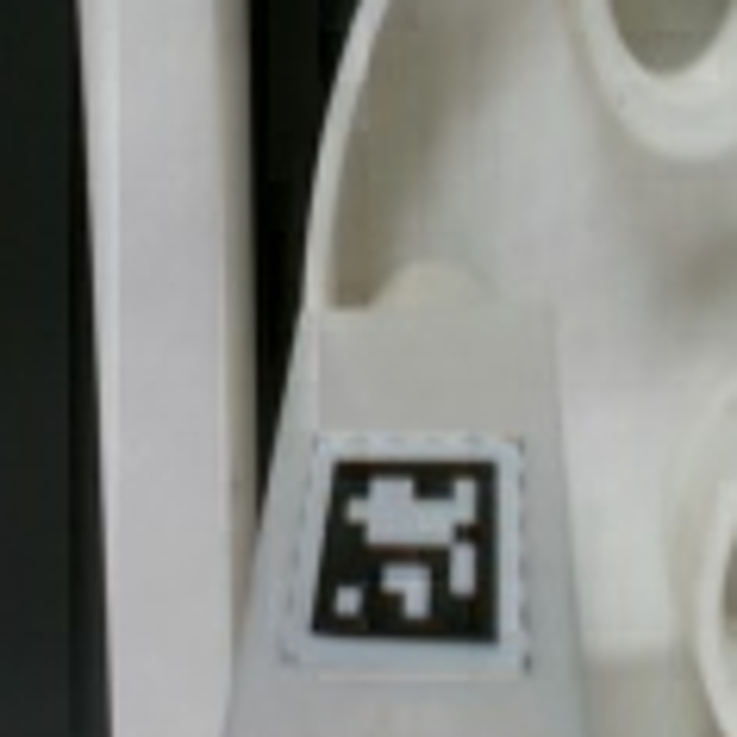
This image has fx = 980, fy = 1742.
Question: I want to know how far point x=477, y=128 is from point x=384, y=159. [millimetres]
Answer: 16 mm

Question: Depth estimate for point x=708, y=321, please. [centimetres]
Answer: Approximately 16.6 cm.

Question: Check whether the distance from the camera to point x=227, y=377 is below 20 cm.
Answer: Yes.

